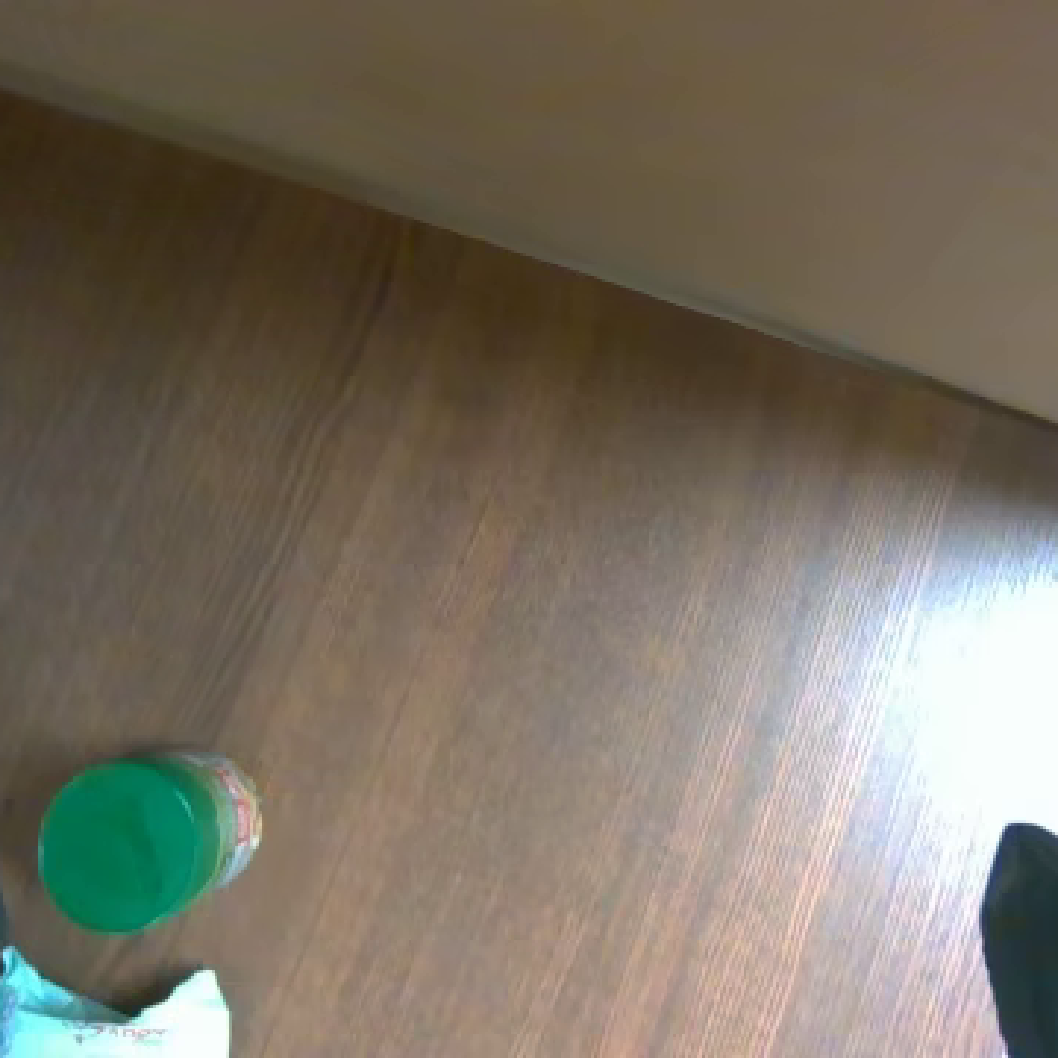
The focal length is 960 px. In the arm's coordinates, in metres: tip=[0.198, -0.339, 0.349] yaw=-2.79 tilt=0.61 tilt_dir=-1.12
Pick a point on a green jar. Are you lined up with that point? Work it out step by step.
Green jar: pixel (151, 821)
Going straight down, the gripper lands at: (558, 732)
Offset right in the image ≈ -0.158 m
Offset up in the image ≈ -0.033 m
Image right, in the arm's axes = (cos(yaw), sin(yaw)) = (cos(-2.79), sin(-2.79)) = (-0.939, -0.344)
Image up, in the arm's axes = (-sin(yaw), cos(yaw)) = (0.344, -0.939)
Move = offset right × image right + offset up × image up = -0.158 × (-0.939, -0.344) + (-0.033) × (0.344, -0.939) = (0.137, 0.085) m
Target = tip + move = (0.198, -0.339) + (0.137, 0.085) = (0.335, -0.254) m
Distance to move = √(0.137² + 0.085²) = 0.161 m
Lined up (within 0.02 m)? 0.161 ≥ 0.02, so no
